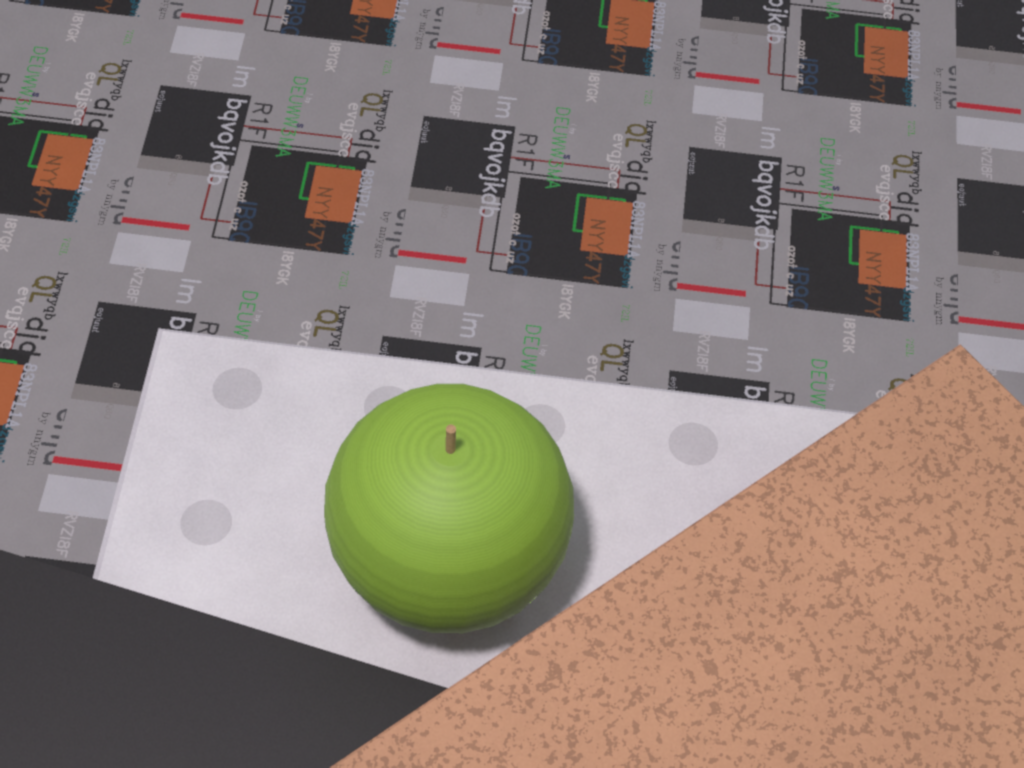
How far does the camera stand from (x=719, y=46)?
1446 mm

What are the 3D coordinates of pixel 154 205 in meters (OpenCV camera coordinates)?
(-0.253, -0.127, 1.346)

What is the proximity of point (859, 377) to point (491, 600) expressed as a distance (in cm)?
84.8

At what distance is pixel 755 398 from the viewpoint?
1278mm

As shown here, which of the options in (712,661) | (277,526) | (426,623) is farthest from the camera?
(277,526)

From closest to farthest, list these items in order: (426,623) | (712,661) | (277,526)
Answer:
(712,661) < (426,623) < (277,526)

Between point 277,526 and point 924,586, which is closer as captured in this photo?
point 924,586

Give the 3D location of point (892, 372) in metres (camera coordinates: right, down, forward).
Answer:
(0.259, -0.008, 1.294)

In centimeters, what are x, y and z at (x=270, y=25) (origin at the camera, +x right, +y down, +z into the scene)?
(-18.3, -27.2, 144.0)

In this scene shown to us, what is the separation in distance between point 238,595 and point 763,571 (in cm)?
15.5

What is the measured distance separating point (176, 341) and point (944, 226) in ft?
2.969

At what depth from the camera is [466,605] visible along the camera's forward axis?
18.82 inches

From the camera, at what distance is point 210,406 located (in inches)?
21.66

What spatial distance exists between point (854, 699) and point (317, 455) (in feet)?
0.604

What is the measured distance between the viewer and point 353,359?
56.1cm

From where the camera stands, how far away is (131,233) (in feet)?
4.370

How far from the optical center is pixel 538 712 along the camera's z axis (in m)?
0.420

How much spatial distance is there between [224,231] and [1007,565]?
95.8 cm

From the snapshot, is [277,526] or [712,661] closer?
[712,661]

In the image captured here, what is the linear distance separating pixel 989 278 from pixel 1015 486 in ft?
3.001

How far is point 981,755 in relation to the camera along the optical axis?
16.49 inches

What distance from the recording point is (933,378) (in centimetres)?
47.1
